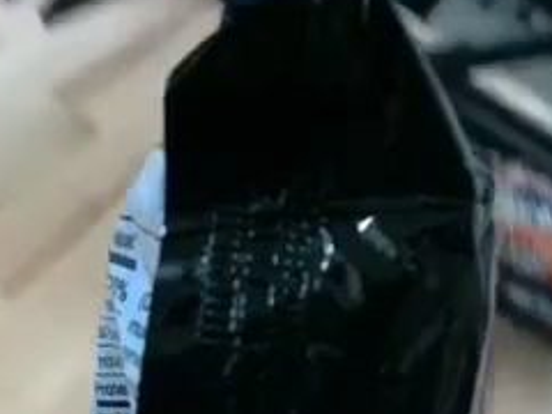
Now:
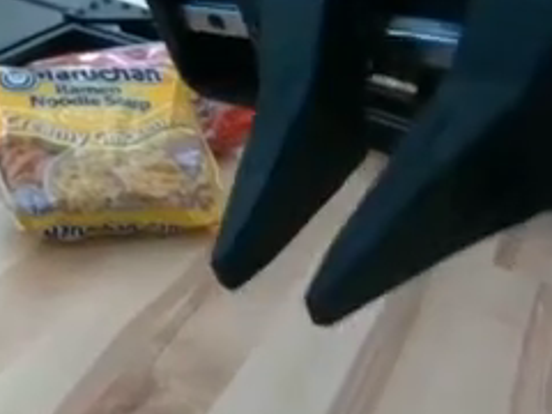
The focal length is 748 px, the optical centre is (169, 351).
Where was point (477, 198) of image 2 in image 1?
moved
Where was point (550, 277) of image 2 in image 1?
hidden
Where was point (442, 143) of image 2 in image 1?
out of view
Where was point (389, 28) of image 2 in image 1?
out of view
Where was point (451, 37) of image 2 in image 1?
out of view
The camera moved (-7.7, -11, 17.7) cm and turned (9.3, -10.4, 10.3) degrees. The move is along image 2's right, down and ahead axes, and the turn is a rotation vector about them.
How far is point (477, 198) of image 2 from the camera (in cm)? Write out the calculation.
Match in image 1: it moved, so can't triangulate
Estimated depth ~ 16.2 cm
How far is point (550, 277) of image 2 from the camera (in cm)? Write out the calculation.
Match in image 1: hidden, so can't triangulate
Estimated depth ~ 43.2 cm
